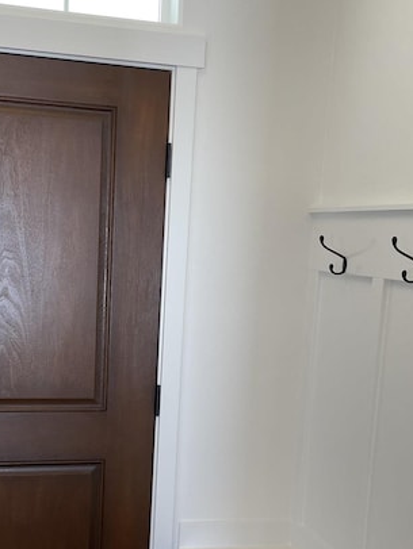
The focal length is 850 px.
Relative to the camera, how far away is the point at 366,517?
2.26 metres

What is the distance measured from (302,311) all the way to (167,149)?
66 cm

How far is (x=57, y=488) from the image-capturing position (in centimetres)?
255

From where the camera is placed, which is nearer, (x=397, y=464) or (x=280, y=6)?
(x=397, y=464)

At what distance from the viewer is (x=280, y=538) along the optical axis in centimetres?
274

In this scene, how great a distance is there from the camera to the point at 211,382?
2.66 meters

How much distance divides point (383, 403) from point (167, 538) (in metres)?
0.89

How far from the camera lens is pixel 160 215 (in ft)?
8.51

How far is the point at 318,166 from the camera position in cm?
273

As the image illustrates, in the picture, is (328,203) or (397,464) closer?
(397,464)

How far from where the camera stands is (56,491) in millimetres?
2545

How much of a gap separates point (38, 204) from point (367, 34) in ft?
3.46

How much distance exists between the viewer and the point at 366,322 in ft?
7.70

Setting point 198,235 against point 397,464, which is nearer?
point 397,464

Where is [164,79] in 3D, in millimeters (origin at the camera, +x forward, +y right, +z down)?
(2588, -125, -571)

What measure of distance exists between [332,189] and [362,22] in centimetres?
48

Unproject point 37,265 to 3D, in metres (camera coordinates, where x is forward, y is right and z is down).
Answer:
(2.50, -0.50, -0.02)

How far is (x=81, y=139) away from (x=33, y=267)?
40 cm

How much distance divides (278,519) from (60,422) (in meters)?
0.80

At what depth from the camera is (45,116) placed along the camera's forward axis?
2.50 metres

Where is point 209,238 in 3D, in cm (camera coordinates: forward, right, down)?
(264, 1, -11)
